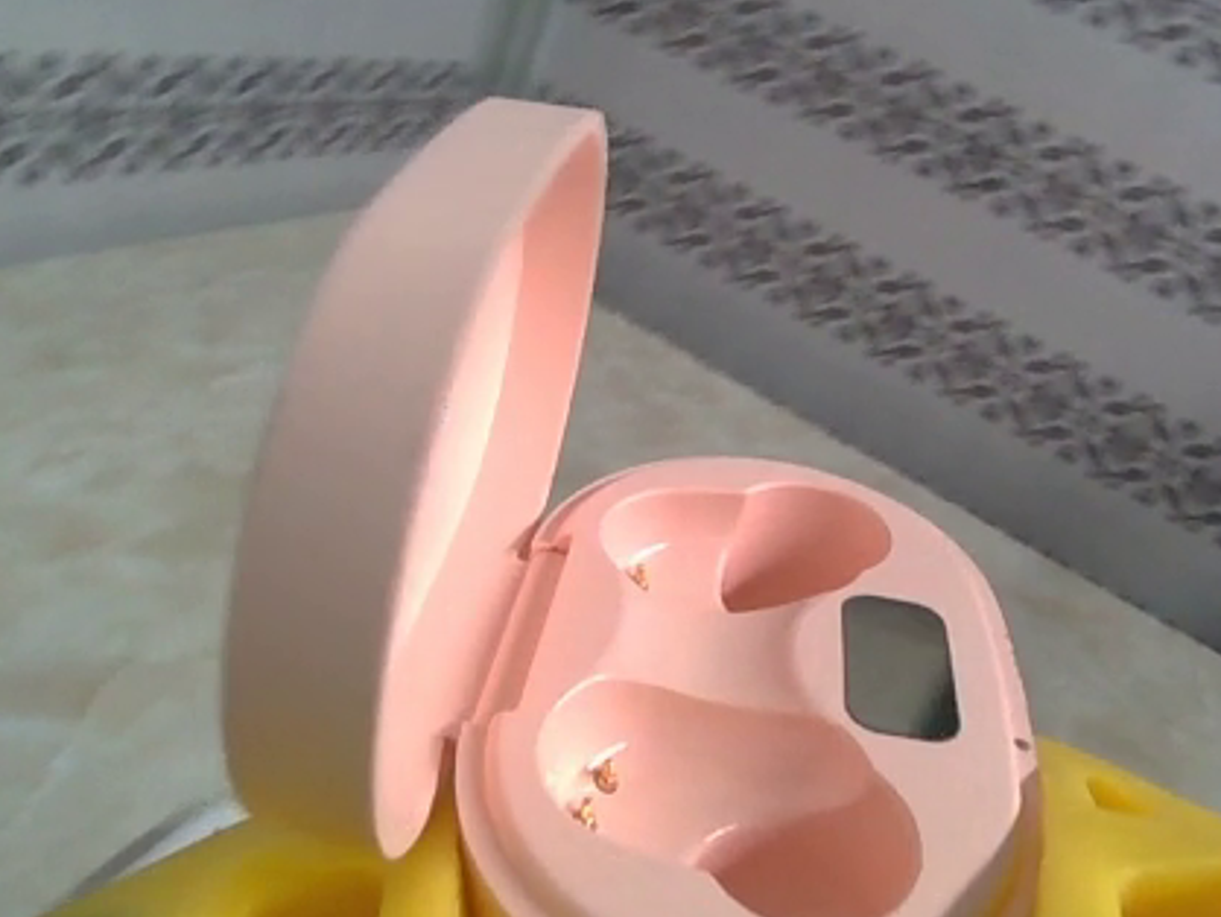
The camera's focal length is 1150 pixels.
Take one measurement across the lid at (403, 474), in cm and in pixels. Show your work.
Actual size ~ 4.7 cm
Opposite edges: (292, 818), (523, 104)
Size in the image = sqrt((523 - 292)**2 + (818 - 104)**2) = 750 px
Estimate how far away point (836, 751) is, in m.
0.079
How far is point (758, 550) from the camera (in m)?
0.109
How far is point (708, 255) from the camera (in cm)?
87.3
